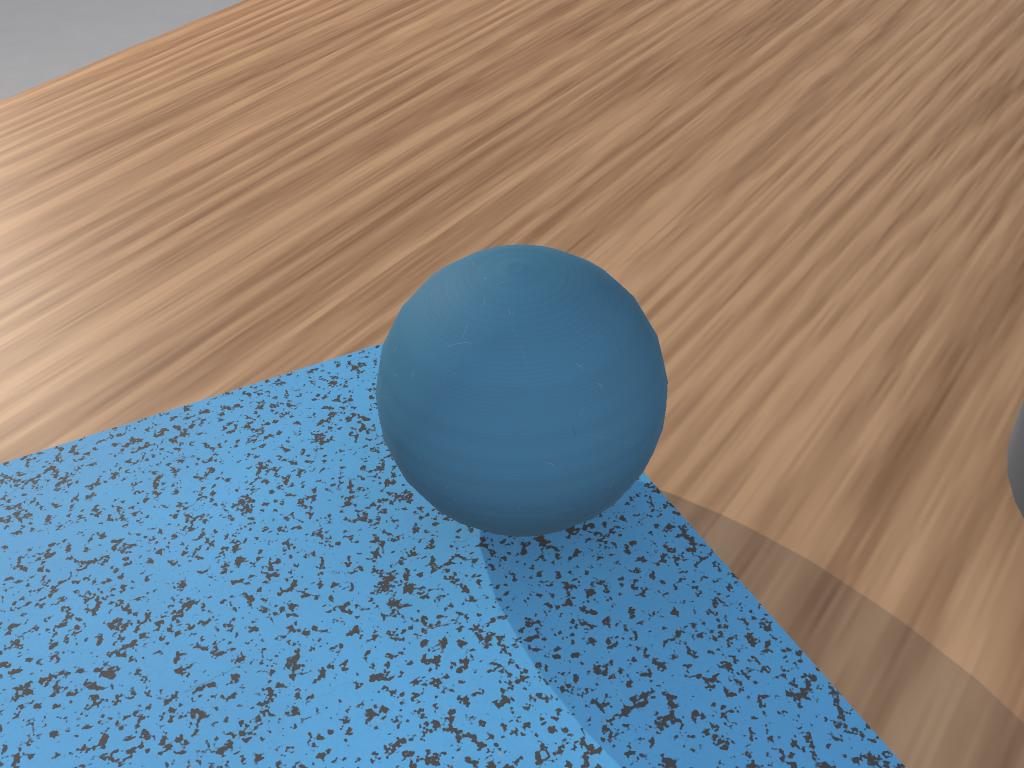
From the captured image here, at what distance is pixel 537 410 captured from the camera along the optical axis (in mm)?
180

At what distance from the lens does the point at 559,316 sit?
7.25 inches

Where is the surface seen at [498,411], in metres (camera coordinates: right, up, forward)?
(-0.002, -0.005, 0.181)

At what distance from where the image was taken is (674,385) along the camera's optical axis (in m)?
0.254

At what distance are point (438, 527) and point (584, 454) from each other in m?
0.048

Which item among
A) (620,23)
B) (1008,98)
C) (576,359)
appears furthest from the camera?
(620,23)

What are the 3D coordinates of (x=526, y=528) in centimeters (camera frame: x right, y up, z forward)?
(0.3, -2.7, 19.7)

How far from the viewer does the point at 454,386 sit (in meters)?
0.183

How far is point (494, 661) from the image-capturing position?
7.60 inches

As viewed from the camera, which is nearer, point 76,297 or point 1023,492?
point 1023,492

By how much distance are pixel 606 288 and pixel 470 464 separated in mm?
41

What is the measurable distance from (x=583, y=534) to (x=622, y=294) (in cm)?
5.2

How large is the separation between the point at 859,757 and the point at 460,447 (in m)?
0.084

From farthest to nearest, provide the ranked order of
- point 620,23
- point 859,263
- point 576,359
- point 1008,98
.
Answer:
point 620,23 → point 1008,98 → point 859,263 → point 576,359

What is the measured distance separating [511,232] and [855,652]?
16.5 cm

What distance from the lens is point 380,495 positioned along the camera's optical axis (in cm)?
22.8

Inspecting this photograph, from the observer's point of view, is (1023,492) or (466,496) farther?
(1023,492)

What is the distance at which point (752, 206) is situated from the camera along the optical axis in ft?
1.047

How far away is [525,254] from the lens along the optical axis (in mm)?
196

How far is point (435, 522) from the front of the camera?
221mm

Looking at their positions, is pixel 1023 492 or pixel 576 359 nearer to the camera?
pixel 576 359

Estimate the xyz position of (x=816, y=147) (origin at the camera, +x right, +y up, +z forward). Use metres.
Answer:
(0.100, 0.077, 0.348)
